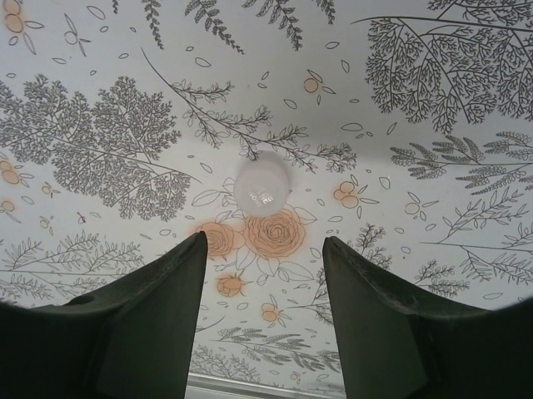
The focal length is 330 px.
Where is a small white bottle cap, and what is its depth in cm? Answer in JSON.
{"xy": [261, 182], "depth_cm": 19.2}
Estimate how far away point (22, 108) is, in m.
0.195
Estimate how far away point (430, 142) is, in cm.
17.8
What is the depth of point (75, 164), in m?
0.207
